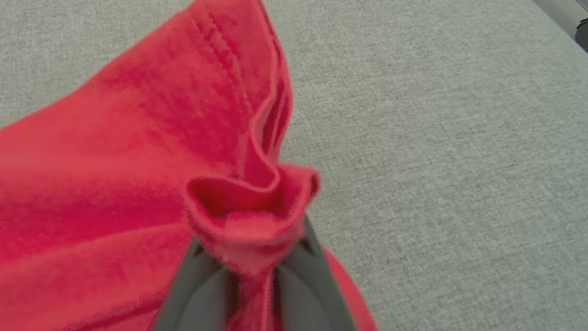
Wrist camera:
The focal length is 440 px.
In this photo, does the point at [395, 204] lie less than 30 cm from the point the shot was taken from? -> yep
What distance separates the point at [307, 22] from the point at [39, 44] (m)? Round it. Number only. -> 0.14
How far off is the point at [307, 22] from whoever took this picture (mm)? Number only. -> 236
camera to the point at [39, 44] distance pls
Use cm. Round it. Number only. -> 20
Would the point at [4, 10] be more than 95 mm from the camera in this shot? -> yep
